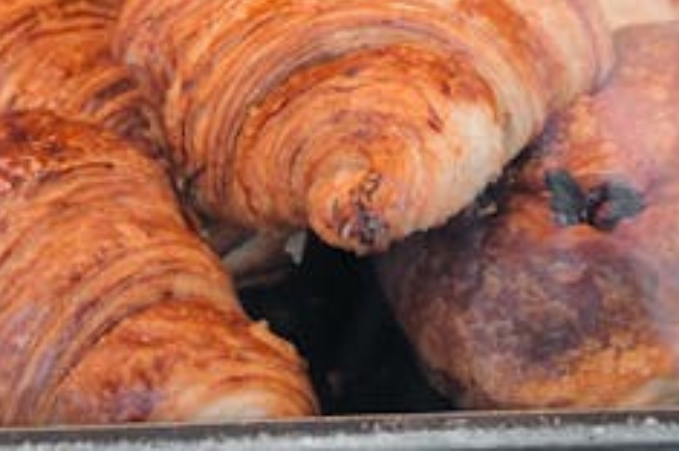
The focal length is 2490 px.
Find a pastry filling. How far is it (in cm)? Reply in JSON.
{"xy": [590, 200], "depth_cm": 54.5}
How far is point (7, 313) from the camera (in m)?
0.506
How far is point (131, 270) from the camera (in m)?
0.513
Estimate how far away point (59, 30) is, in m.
0.587
